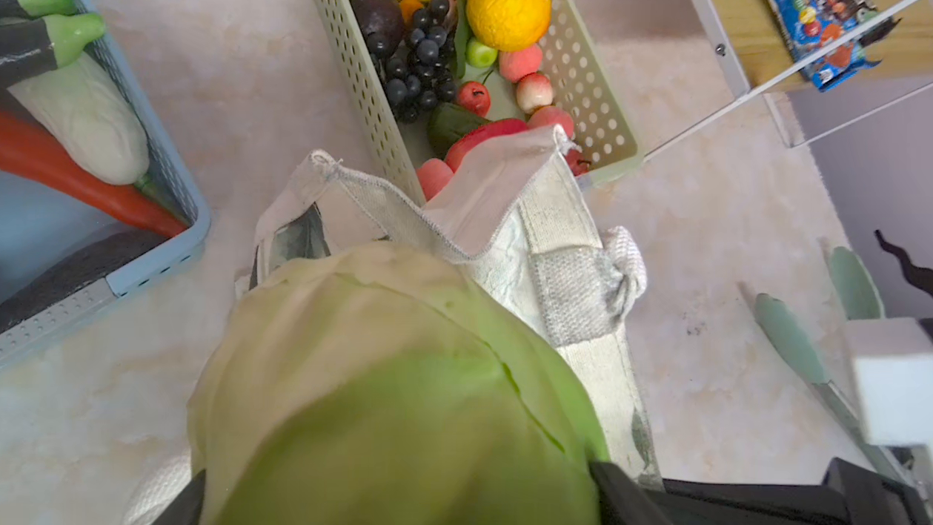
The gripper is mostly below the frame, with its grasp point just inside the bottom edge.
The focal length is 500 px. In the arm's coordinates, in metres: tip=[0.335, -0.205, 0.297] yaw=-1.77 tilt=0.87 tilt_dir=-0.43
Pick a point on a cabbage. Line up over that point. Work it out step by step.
Cabbage: at (378, 345)
Spot straight below the gripper: (397, 502)
Error right in the image ≈ -0.009 m
Error up in the image ≈ 0.025 m
Image right, in the arm's axes = (cos(yaw), sin(yaw)) = (cos(-1.77), sin(-1.77)) = (-0.198, -0.980)
Image up, in the arm's axes = (-sin(yaw), cos(yaw)) = (0.980, -0.198)
Move = error right × image right + error up × image up = -0.009 × (-0.198, -0.980) + 0.025 × (0.980, -0.198) = (0.026, 0.004) m
Target = tip + move = (0.335, -0.205) + (0.026, 0.004) = (0.361, -0.201) m
Distance to move = √(0.026² + 0.004²) = 0.026 m
Already lined up (within 0.02 m)? 0.026 ≥ 0.02, so no
